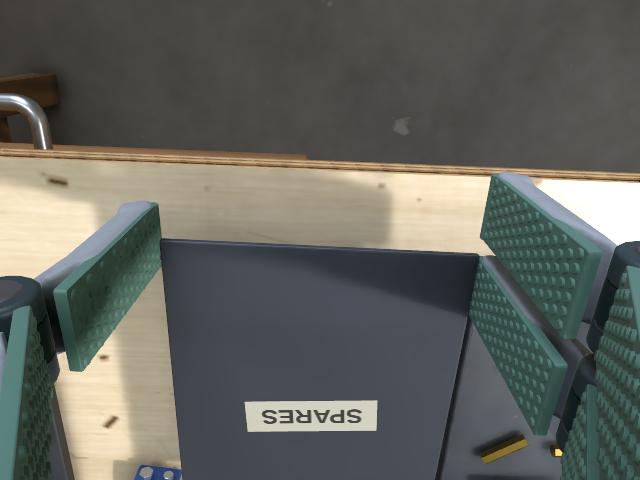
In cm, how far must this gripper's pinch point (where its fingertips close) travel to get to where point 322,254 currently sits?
1.0

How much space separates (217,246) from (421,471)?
149 mm

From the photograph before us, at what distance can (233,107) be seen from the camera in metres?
0.946

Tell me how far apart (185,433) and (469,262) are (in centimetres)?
15.1

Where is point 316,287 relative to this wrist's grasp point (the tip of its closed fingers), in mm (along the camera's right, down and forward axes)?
(-1, 13, 16)

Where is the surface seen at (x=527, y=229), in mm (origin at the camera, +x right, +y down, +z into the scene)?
(64, -3, 147)

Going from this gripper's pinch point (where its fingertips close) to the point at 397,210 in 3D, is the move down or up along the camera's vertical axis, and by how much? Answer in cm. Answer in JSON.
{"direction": "up", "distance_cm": 2.0}

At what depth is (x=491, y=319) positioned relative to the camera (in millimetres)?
172

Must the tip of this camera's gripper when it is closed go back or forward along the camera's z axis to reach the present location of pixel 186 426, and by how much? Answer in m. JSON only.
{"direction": "forward", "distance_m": 0.047}

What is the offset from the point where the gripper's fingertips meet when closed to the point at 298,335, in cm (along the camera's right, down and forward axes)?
(-0.9, 3.5, 2.6)

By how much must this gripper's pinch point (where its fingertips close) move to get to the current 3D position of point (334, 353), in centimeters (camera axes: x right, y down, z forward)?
(0.6, 4.3, 2.9)

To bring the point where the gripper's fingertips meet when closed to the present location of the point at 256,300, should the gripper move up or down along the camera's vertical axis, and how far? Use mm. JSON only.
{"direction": "down", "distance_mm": 19}

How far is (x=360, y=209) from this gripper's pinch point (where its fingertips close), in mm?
58

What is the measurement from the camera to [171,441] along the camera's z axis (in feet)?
0.927

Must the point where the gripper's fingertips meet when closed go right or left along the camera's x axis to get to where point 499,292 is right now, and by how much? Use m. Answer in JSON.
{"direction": "right", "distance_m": 0.063}

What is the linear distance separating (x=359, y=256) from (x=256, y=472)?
0.127 m

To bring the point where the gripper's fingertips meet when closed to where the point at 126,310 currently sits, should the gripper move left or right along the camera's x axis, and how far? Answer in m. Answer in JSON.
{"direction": "left", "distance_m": 0.063}

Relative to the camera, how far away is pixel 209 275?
7.50 inches

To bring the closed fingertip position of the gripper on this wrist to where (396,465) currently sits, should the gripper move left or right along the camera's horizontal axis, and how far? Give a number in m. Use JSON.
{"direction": "right", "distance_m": 0.037}

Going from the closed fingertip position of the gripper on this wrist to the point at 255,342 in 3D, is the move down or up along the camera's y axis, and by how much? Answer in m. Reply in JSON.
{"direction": "down", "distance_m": 0.038}
